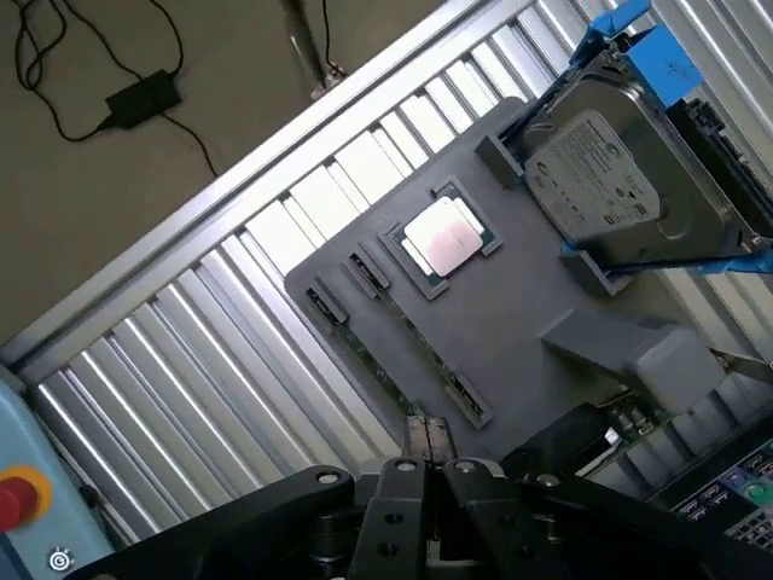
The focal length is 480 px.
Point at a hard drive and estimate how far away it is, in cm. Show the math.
Pixel: (616, 181)
Edges: (570, 73), (696, 262)
Size in the image = sqrt((696 - 570)^2 + (262 - 73)^2) = 227 px
True size ≈ 10.2 cm
Distance from the camera = focal length * true size / size in the image = 480 * 10.2 / 227 = 21.6 cm
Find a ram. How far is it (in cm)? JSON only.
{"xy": [383, 376], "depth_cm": 32.9}
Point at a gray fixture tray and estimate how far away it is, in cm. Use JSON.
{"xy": [518, 313], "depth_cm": 32.7}
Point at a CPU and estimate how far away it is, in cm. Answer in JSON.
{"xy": [443, 236], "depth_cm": 31.2}
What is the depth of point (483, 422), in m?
0.309
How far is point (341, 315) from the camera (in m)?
0.307
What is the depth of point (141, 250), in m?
0.334
